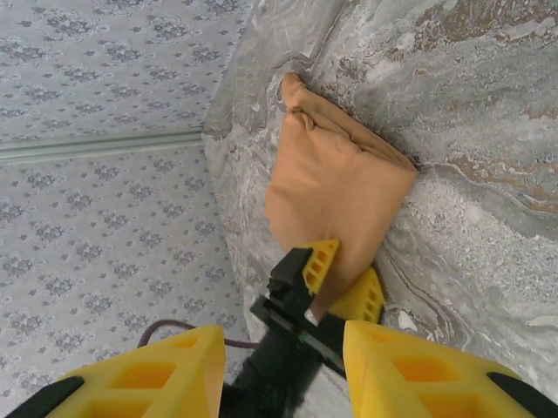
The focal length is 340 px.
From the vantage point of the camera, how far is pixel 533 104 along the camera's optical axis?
0.185 metres

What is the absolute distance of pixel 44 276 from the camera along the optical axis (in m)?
0.693

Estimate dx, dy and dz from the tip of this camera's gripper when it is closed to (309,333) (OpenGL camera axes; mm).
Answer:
(22, -61, -168)

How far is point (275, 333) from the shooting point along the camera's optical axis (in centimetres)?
27.2

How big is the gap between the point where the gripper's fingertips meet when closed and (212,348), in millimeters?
22

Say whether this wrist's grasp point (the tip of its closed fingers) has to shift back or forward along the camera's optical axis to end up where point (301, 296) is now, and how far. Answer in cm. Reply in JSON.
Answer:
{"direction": "forward", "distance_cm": 17.4}

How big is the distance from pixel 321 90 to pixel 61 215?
0.650m

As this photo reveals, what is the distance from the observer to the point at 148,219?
2.613 feet

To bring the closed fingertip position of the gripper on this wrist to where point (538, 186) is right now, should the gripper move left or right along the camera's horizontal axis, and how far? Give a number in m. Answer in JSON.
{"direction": "right", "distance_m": 0.145}

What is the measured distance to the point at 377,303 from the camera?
30.9 centimetres

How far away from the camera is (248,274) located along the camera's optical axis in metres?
0.684

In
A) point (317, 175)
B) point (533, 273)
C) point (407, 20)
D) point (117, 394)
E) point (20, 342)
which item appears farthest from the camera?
point (20, 342)

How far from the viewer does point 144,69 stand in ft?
1.869

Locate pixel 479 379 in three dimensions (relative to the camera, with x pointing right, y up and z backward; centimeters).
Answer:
(3.6, -3.1, -6.1)

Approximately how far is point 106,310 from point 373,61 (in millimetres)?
716

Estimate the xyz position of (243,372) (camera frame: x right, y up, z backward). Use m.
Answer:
(-0.030, -0.132, -0.275)

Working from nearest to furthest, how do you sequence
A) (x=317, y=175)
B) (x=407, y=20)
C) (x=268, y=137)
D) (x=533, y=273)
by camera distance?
1. (x=533, y=273)
2. (x=407, y=20)
3. (x=317, y=175)
4. (x=268, y=137)

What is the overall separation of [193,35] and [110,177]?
0.418m

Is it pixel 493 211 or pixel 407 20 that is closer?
pixel 493 211

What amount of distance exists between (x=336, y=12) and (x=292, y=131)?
0.379 feet

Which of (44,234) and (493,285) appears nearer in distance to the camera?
(493,285)

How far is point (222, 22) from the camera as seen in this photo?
1.657 ft

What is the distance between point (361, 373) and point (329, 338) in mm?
201

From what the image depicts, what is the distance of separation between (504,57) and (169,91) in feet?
1.946

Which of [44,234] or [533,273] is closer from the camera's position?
[533,273]

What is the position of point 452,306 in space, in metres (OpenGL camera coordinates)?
(0.131, -0.074, -0.258)

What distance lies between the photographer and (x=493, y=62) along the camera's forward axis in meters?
0.199
